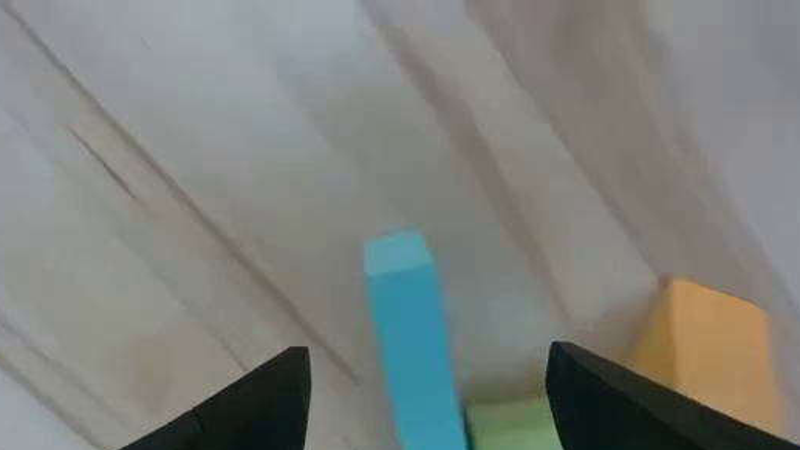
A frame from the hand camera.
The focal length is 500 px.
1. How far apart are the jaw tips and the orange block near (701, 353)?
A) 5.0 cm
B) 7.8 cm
B) 7.8 cm
